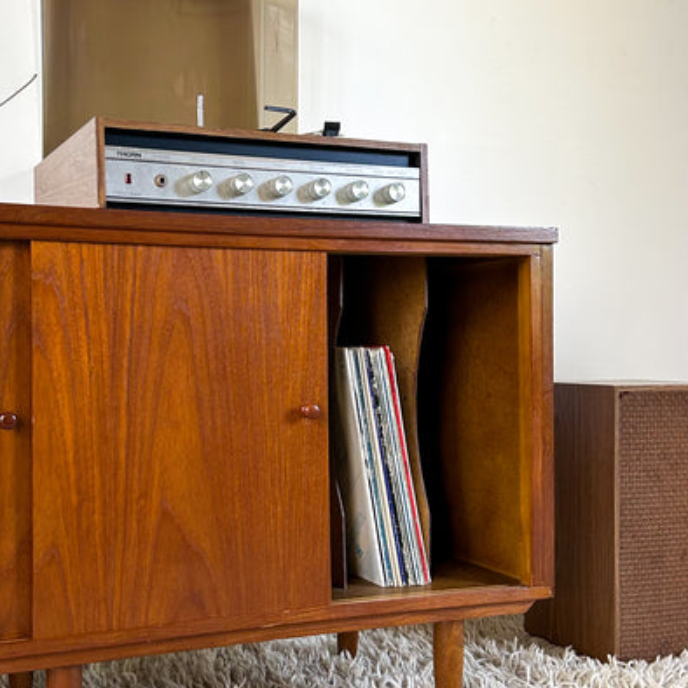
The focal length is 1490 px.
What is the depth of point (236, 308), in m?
1.820
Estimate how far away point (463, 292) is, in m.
2.100
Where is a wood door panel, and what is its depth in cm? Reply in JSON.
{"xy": [175, 435], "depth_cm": 179.2}
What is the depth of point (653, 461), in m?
2.204
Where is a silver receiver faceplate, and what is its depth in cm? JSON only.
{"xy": [259, 184], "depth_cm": 190.1}
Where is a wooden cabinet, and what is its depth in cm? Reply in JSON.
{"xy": [213, 432], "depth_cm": 180.9}
